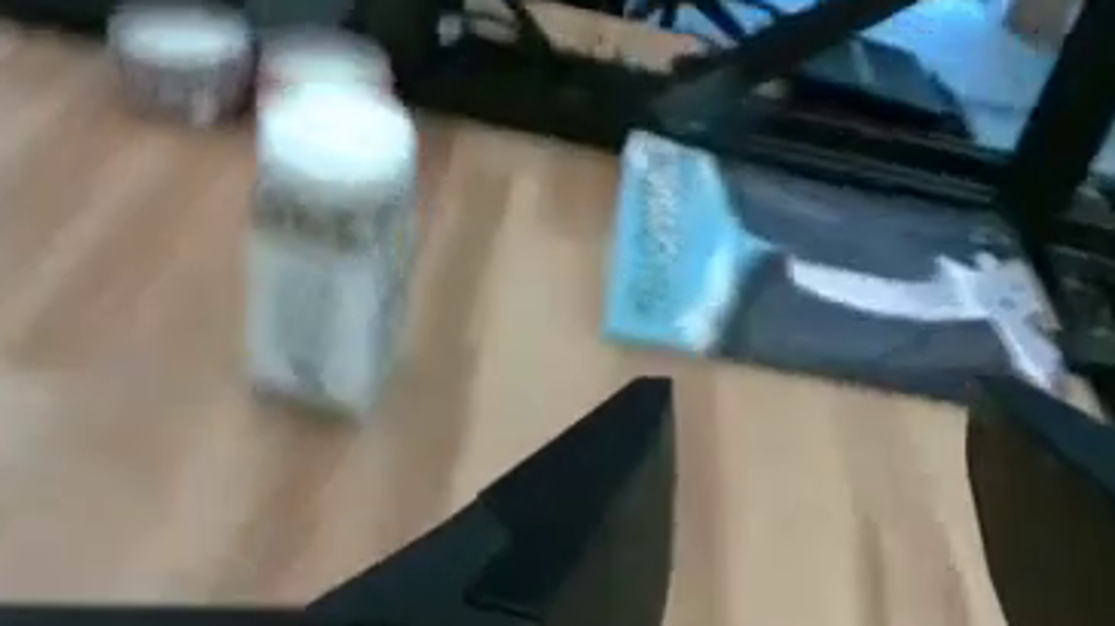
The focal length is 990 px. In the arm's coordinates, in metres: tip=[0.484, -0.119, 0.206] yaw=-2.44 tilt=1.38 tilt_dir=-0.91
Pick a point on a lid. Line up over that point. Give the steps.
Lid: at (340, 138)
Spot straight below the gripper: below the picture
Offset right in the picture ≈ -0.105 m
Offset up in the picture ≈ 0.187 m
Picture right, in the arm's axes = (cos(yaw), sin(yaw)) = (cos(-2.44), sin(-2.44)) = (-0.764, -0.645)
Picture up, in the arm's axes = (-sin(yaw), cos(yaw)) = (0.645, -0.764)
Move = offset right × picture right + offset up × picture up = -0.105 × (-0.764, -0.645) + 0.187 × (0.645, -0.764) = (0.201, -0.075) m
Goal = tip + move = (0.484, -0.119) + (0.201, -0.075) = (0.685, -0.194) m
Distance to move = √(0.201² + (-0.075)²) = 0.215 m
Already lined up (within 0.02 m)? 0.215 ≥ 0.02, so no
